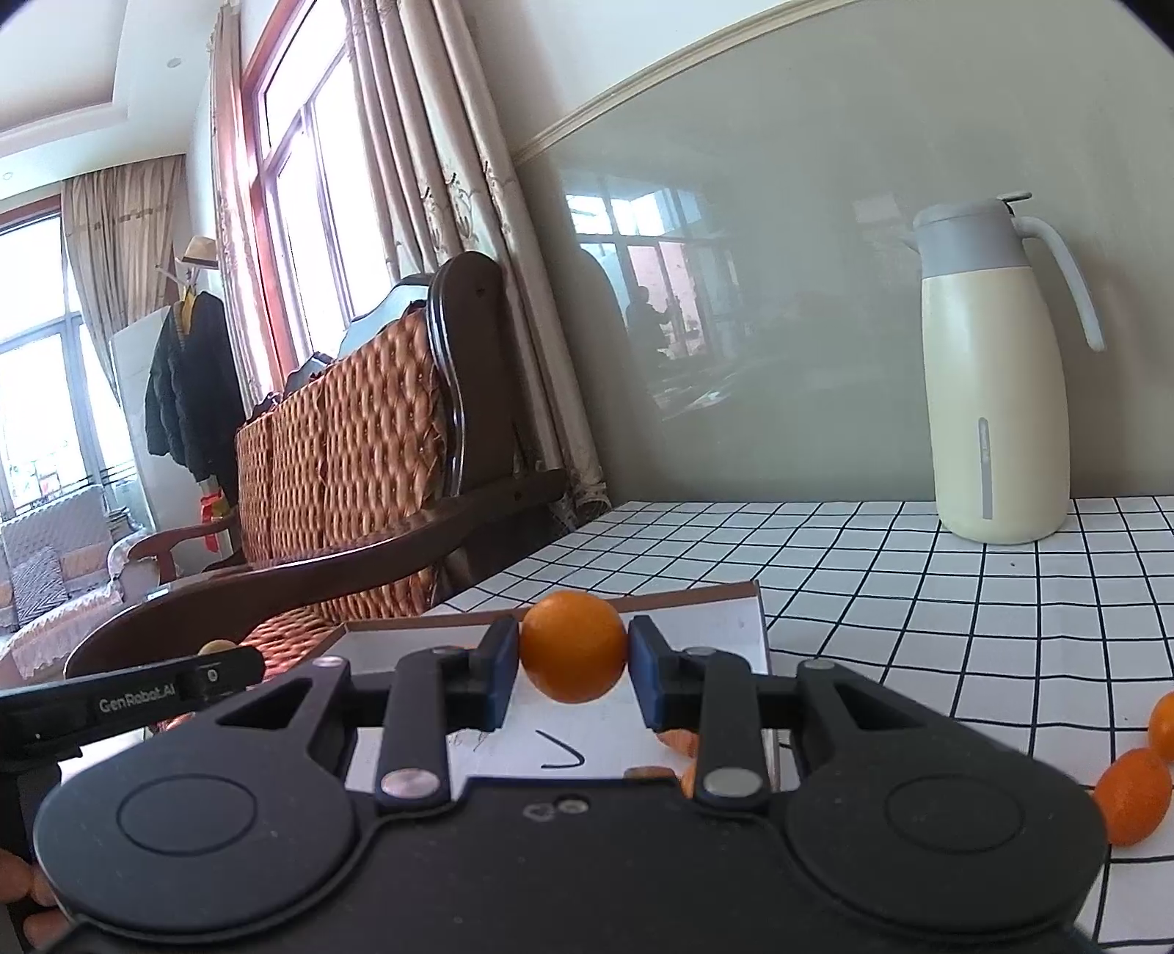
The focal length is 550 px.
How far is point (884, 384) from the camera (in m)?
0.498
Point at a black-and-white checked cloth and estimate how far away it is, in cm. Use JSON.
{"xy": [919, 607], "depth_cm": 31.4}
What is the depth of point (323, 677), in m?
0.082
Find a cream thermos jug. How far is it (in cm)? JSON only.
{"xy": [993, 382], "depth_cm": 31.3}
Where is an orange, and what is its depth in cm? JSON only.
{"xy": [574, 645], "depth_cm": 12.4}
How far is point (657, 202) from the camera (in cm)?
61.0
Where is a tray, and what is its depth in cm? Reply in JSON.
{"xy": [728, 623], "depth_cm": 33.1}
